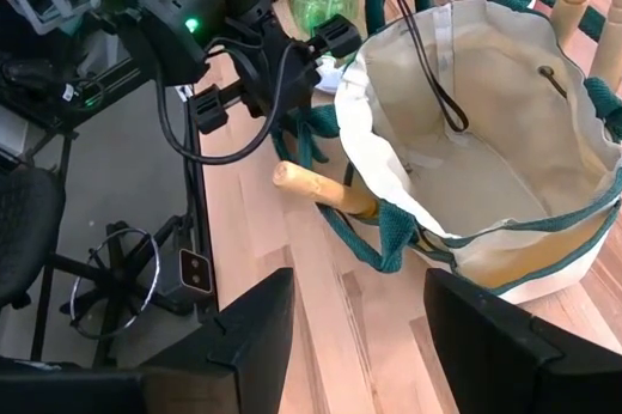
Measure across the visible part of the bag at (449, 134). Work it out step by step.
Actual size ~ 18.4 cm
Edges: (337, 97), (621, 192)
Size in the image = sqrt((621 - 337)**2 + (192 - 97)**2) = 299 px
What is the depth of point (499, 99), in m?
0.305
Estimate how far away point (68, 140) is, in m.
2.493
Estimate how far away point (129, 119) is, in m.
2.311
